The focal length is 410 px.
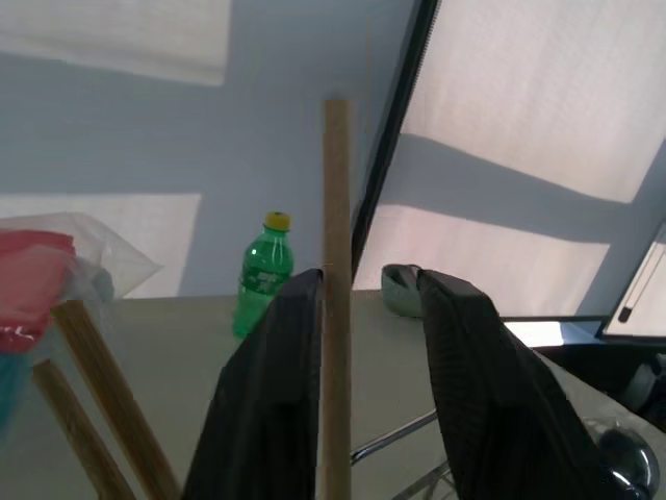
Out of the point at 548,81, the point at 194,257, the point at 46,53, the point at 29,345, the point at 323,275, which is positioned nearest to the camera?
the point at 323,275

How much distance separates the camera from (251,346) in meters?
0.070

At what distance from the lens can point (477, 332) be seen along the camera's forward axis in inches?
2.76

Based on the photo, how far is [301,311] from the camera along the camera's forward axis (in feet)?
0.247

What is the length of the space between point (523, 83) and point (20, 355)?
1077mm

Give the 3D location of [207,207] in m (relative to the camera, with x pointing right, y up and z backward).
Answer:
(-0.229, 0.083, -0.756)

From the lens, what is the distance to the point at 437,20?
82.3 cm

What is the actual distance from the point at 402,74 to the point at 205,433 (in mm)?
911

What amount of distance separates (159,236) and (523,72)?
886 mm

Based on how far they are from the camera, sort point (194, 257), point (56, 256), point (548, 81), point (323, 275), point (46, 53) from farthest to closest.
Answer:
point (548, 81)
point (194, 257)
point (46, 53)
point (56, 256)
point (323, 275)

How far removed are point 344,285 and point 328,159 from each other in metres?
0.032

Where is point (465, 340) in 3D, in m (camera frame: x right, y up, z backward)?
(0.022, -0.015, -0.070)

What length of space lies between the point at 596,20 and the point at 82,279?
1.204 metres

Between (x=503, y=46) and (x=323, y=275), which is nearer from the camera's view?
(x=323, y=275)

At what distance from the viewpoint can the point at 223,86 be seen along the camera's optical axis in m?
0.685

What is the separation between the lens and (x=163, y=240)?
735mm

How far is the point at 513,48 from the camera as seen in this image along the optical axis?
3.028ft

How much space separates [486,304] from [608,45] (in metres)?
1.279

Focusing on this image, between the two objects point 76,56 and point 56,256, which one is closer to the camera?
point 56,256

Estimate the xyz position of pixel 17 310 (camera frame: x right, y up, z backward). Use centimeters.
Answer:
(-24.1, -4.4, -31.2)

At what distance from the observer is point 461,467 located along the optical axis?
0.070m

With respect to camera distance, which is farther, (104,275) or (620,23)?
(620,23)

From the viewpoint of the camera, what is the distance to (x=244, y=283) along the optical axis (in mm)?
488
